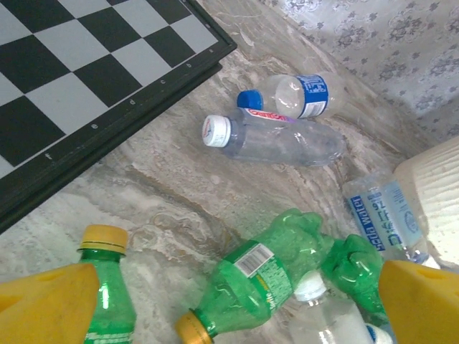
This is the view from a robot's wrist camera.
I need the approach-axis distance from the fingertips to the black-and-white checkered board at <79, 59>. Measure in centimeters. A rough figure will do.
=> about 18 cm
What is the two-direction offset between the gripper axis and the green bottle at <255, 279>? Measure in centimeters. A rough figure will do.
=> right: 2 cm; down: 10 cm
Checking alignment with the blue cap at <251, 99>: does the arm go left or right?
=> right
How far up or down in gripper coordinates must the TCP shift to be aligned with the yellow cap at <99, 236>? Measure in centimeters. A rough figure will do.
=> down: 5 cm
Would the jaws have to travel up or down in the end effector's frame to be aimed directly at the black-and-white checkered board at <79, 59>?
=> up
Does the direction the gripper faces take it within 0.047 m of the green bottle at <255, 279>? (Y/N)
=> N
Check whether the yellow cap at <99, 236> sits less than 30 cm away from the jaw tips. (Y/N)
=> Y
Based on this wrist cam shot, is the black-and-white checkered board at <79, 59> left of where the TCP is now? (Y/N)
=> Y
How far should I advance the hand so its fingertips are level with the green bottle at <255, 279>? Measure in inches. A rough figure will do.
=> about 4 in
